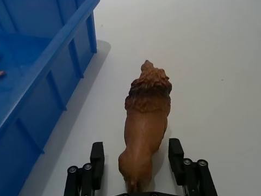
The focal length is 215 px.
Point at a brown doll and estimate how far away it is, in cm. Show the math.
Location: (144, 120)
Edges: (124, 124), (166, 129)
Apparent span = √((166 - 124)² + (129 - 124)²) = 42 px
Physical span ≈ 3.0 cm
Distance from the camera = focal length · physical span / apparent span = 215 · 3.0 / 42 = 15.4 cm
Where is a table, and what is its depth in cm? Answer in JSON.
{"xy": [240, 60], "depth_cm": 26.6}
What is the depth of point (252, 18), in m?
0.328
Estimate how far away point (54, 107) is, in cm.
19.0
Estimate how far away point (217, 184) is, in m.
0.165
